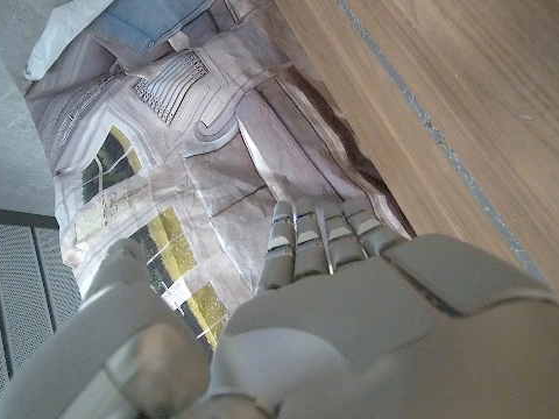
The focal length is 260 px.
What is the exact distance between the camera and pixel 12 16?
75.8cm

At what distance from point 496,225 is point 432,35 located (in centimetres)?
18.5

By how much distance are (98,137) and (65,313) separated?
107.7cm

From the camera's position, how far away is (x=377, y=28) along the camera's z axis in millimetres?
306

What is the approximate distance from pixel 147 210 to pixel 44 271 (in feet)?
3.978

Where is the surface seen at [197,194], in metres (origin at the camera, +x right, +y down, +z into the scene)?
(-0.193, -0.031, 0.609)

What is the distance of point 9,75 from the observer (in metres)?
0.857

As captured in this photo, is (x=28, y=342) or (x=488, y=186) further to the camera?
(x=28, y=342)

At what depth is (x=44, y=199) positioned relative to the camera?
4.470 ft

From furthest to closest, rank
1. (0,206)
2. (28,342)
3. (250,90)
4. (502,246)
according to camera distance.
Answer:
1. (0,206)
2. (28,342)
3. (250,90)
4. (502,246)

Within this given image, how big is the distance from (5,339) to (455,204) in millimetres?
1669

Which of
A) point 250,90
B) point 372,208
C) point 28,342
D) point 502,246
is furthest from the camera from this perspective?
point 28,342

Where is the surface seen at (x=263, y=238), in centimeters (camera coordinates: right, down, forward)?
(-3.4, 5.7, 55.4)

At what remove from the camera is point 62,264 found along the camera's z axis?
1.435 m

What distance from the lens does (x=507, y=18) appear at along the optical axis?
6.43 inches

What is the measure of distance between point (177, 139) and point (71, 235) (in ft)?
1.175

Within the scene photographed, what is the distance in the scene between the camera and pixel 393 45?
293 mm

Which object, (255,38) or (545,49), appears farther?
(255,38)

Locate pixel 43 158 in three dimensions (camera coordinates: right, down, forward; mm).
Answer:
(-1039, -204, 1153)

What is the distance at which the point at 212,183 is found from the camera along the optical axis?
2.028 ft

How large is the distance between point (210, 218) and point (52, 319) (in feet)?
4.275

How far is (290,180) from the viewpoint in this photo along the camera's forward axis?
0.602 meters

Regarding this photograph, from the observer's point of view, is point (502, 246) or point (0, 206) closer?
point (502, 246)
